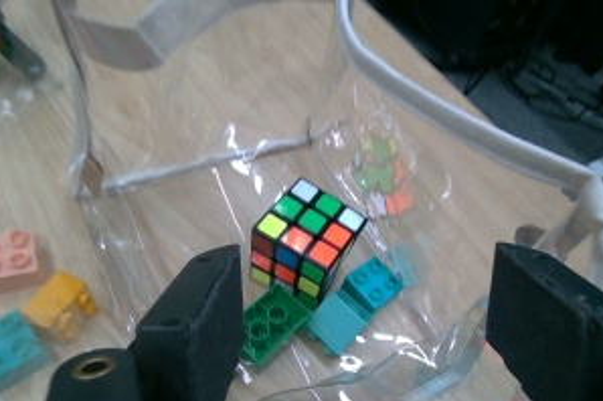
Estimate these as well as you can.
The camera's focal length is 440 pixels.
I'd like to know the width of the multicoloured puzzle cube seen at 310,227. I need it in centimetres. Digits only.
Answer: 5.6
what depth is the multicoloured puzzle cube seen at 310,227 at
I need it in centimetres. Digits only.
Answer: 28.2
